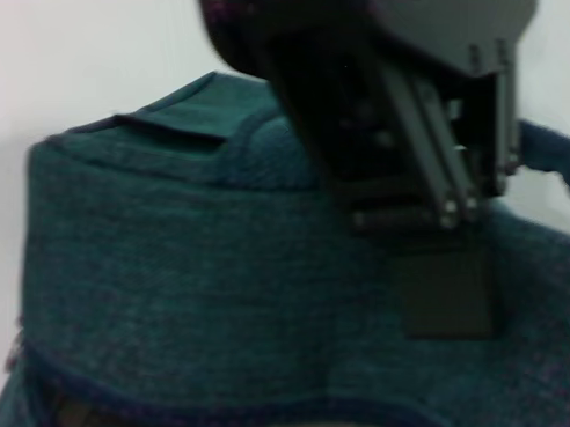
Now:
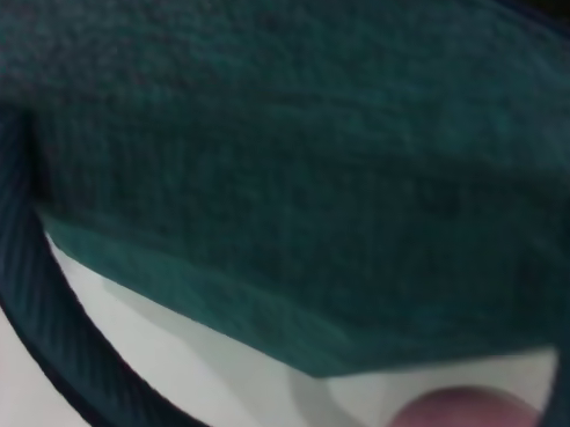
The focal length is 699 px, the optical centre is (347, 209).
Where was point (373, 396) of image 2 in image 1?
out of view
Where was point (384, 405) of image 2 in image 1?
out of view
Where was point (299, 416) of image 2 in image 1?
out of view
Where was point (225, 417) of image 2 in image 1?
out of view
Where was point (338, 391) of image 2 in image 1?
out of view
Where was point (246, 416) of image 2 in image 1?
out of view
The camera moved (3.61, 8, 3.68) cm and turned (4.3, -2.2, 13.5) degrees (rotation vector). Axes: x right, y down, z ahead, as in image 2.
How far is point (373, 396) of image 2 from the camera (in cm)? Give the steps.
Match in image 1: out of view, so can't triangulate
Depth by eye ~ 26.5 cm
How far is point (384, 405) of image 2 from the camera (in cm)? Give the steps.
Match in image 1: out of view, so can't triangulate
Depth by eye ~ 26.3 cm
